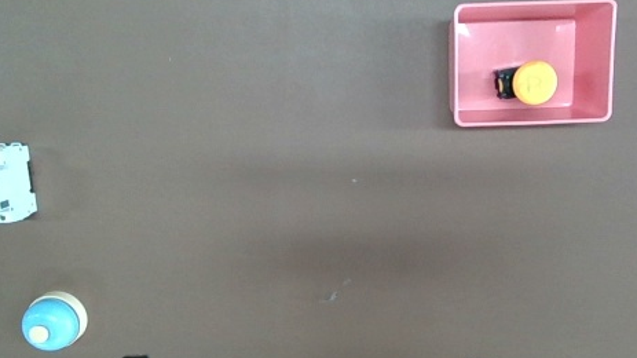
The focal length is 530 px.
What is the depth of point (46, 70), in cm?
55.3
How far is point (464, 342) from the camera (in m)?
0.61
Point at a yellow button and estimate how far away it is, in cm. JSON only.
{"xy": [534, 81], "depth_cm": 47.0}
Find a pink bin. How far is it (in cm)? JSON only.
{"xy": [566, 33], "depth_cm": 53.9}
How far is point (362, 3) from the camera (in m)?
0.54
